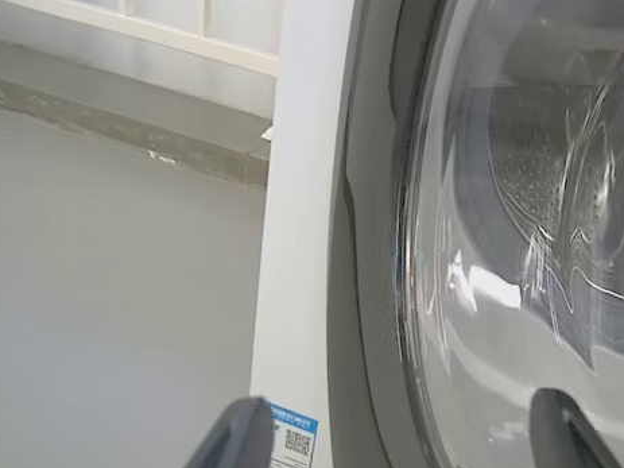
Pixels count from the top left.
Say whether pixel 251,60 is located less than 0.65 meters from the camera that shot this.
Nope.
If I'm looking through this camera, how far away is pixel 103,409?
0.76 meters.
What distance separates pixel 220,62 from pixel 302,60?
1.11 meters.
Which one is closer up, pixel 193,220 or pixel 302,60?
Pixel 302,60.
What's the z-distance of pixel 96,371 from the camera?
0.82 meters.
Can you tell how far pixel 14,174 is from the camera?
1.28 meters.
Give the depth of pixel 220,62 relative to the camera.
1.54 meters.
